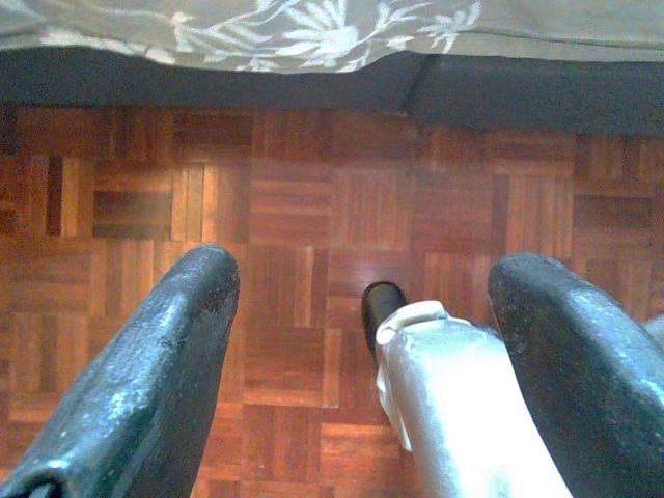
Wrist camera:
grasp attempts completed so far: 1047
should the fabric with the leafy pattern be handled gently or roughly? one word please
gently
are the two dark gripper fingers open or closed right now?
open, spread apart
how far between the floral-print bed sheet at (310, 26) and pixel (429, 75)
6.6 inches
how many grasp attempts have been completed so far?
1047 grasp attempts have been completed so far.
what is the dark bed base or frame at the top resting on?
the parquet floor
